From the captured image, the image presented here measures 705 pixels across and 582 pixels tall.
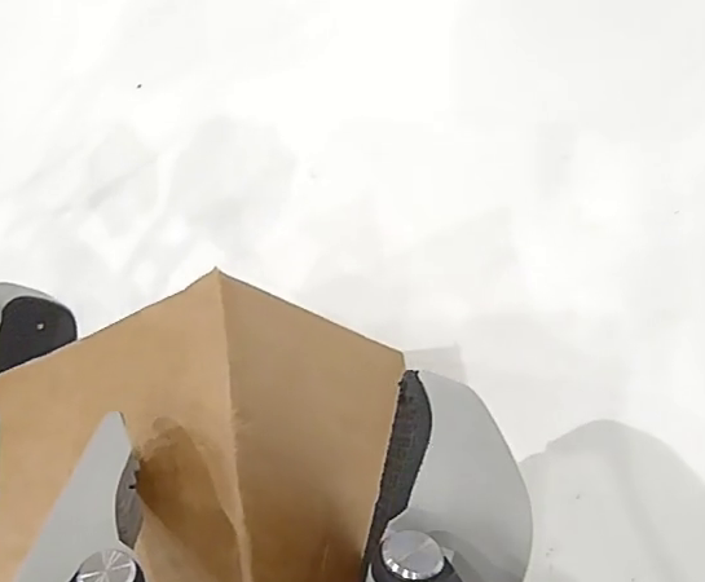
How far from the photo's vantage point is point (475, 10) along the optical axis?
0.213m

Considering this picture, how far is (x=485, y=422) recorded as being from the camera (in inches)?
4.26

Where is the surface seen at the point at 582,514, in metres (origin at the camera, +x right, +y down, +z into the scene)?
(0.055, 0.054, 0.150)

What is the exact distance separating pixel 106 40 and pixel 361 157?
0.689 feet

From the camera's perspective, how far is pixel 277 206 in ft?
0.794

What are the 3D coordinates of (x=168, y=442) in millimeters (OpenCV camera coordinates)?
(-39, 31, 120)

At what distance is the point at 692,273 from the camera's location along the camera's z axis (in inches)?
6.08

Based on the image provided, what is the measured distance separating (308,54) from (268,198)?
0.057m

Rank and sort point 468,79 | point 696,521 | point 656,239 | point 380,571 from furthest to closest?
point 468,79 > point 656,239 > point 696,521 > point 380,571

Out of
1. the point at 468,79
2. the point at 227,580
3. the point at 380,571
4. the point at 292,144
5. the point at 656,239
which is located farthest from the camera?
the point at 292,144

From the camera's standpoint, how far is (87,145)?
340 mm

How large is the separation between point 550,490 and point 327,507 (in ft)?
0.212

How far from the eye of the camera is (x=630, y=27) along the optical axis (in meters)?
0.182

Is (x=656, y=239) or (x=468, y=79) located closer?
(x=656, y=239)

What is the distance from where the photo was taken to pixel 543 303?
17.3 cm

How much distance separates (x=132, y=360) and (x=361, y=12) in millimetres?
167

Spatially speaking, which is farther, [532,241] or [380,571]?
[532,241]

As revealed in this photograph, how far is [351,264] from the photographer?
21.4 centimetres

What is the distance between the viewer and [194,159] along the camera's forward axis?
0.279m

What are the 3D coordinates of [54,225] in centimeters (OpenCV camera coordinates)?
(-17.0, -3.6, 34.2)

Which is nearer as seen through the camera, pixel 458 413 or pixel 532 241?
pixel 458 413

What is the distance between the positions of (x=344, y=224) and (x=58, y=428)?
0.397 feet

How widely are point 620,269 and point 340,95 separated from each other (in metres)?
0.121
